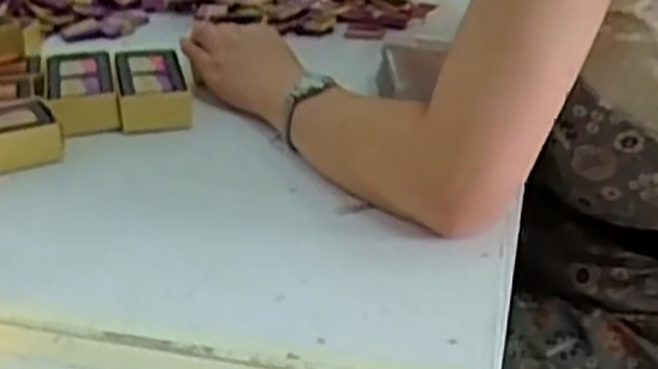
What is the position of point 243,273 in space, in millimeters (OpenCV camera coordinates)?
(-50, 53, 529)

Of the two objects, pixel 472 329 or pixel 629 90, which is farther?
pixel 629 90

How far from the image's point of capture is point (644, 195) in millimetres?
734

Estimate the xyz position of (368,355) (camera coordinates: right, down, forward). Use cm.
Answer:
(2.0, 8.8, 46.2)

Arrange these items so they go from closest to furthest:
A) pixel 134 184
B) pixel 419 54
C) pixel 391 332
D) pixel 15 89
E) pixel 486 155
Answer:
pixel 391 332
pixel 486 155
pixel 134 184
pixel 15 89
pixel 419 54

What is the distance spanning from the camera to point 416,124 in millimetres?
570

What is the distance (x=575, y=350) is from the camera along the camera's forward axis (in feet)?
2.577

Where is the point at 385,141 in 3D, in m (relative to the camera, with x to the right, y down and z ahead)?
(0.037, -0.028, 0.587)

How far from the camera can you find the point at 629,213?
752 mm

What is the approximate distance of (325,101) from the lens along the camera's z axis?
640 millimetres

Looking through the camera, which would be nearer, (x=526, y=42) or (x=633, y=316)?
(x=526, y=42)

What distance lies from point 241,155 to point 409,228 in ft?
0.545

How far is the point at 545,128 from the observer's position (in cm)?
57.3

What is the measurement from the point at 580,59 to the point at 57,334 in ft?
1.232

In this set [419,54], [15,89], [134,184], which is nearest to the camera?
[134,184]

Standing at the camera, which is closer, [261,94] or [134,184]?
[134,184]

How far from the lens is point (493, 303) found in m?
0.510

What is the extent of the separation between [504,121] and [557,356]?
307 mm

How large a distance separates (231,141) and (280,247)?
170 millimetres

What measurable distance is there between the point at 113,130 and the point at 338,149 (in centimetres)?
19.5

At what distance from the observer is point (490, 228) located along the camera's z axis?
575mm

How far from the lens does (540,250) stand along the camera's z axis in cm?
84.3
